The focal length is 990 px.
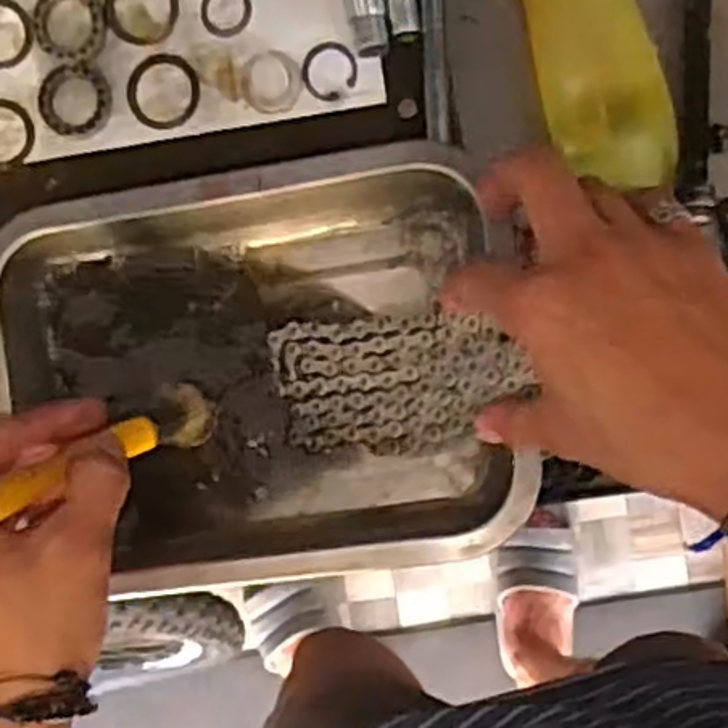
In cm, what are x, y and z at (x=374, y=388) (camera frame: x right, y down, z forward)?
(0.5, 1.3, 47.5)

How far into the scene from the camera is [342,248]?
0.503 metres

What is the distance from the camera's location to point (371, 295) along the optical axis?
498 mm

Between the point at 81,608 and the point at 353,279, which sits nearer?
the point at 81,608

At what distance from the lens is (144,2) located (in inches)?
20.85

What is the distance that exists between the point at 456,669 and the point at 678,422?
3.808 ft

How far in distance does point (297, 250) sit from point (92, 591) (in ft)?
0.666

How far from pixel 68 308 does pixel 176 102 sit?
0.117 meters

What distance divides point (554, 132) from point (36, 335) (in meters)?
0.272

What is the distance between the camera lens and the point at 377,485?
492 mm

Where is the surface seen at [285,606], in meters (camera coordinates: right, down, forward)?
(-0.106, 0.328, 1.320)

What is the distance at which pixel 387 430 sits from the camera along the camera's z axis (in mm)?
470

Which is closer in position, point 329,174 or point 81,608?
point 81,608

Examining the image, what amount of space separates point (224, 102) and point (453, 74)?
0.374ft

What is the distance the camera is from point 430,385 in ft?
1.496

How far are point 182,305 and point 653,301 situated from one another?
25.6cm

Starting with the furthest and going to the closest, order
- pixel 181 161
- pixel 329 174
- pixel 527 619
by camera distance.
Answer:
pixel 527 619, pixel 181 161, pixel 329 174

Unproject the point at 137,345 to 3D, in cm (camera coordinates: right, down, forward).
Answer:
(-11.3, -0.8, 51.3)

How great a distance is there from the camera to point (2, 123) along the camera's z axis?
0.537 m

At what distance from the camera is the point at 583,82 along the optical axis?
48.8cm

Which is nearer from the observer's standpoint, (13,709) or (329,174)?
(13,709)

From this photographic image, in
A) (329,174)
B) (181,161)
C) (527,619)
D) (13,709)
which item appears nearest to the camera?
(13,709)

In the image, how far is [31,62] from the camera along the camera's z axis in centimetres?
53.4
